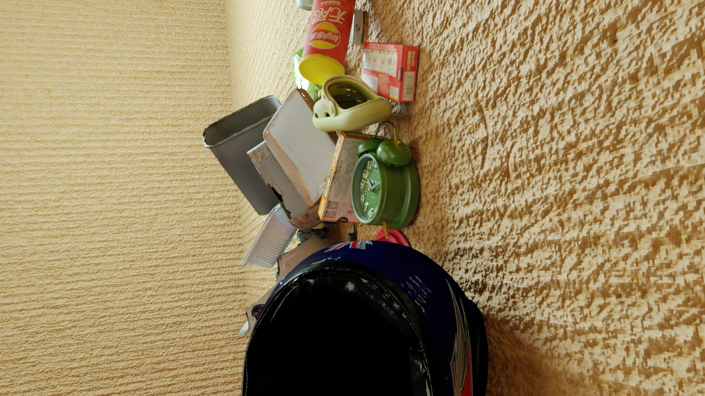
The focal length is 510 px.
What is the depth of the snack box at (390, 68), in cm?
73.8
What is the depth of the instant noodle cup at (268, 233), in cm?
105.8
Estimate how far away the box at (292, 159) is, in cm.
94.2
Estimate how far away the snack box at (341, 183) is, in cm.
80.7
